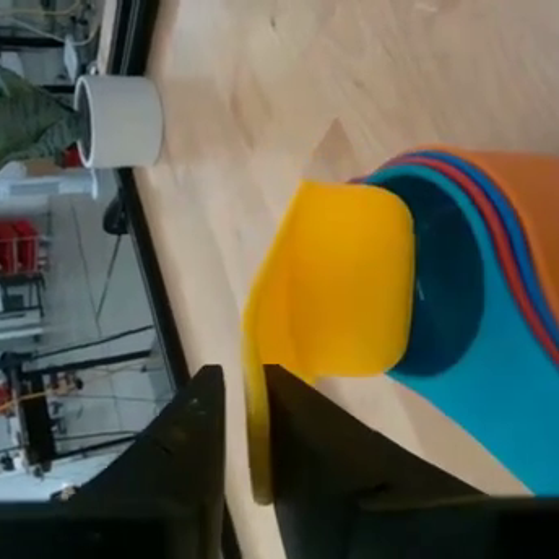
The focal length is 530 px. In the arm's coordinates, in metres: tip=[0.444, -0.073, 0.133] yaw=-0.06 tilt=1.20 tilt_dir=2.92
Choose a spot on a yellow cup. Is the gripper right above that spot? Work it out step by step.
Yellow cup: pixel (338, 301)
Spot straight below the gripper: (525, 346)
Gap right in the picture ≈ -0.033 m
Gap up in the picture ≈ 0.009 m
Picture right, in the arm's axes = (cos(yaw), sin(yaw)) = (cos(-0.06), sin(-0.06)) = (0.998, -0.060)
Picture up, in the arm's axes = (-sin(yaw), cos(yaw)) = (0.060, 0.998)
Move = gap right * picture right + gap up * picture up = -0.033 * (0.998, -0.060) + 0.009 * (0.060, 0.998) = (-0.032, 0.011) m
Target = tip + move = (0.444, -0.073) + (-0.032, 0.011) = (0.412, -0.062) m
Length of the move = sqrt((-0.032)^2 + 0.011^2) = 0.034 m
Lined up (within 0.02 m)? 0.034 >= 0.02, so no
